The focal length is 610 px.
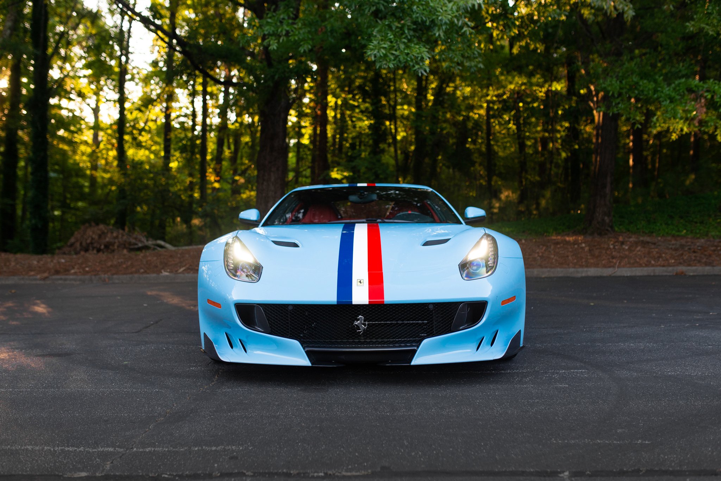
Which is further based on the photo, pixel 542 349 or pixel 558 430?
pixel 542 349

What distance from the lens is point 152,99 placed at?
2839 centimetres

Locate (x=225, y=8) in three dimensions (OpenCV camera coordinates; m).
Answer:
(-4.40, -7.57, 19.98)

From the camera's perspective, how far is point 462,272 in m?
3.91

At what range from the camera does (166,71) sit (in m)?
13.6

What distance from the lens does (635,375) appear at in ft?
13.2

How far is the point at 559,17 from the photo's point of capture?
1177 cm

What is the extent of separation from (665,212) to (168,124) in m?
21.5

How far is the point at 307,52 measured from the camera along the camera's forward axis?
1061 cm

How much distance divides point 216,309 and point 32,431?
1251 mm

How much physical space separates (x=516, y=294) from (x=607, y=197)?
12022 mm

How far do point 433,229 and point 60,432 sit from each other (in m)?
2.78

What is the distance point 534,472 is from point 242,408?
1.64 metres

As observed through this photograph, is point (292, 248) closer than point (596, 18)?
Yes

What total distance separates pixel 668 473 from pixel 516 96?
25.2 m

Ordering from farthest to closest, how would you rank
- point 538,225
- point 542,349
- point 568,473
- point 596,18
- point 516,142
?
point 516,142 → point 538,225 → point 596,18 → point 542,349 → point 568,473

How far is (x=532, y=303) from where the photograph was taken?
736 centimetres

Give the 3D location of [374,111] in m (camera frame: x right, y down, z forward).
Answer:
(0.52, -4.91, 23.28)

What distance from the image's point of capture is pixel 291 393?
369 cm

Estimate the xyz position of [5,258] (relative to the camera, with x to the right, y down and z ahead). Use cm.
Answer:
(-737, 37, 1269)

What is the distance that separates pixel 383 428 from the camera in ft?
10.00

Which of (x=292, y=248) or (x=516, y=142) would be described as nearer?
(x=292, y=248)

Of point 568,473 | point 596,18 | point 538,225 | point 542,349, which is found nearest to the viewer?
point 568,473
